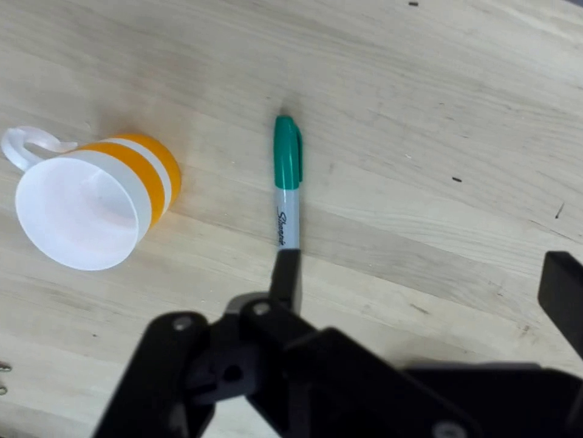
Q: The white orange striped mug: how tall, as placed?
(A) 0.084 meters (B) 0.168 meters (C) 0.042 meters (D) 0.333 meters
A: (A) 0.084 meters
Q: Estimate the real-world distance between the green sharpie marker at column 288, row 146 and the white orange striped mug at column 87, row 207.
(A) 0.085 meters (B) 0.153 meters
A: (B) 0.153 meters
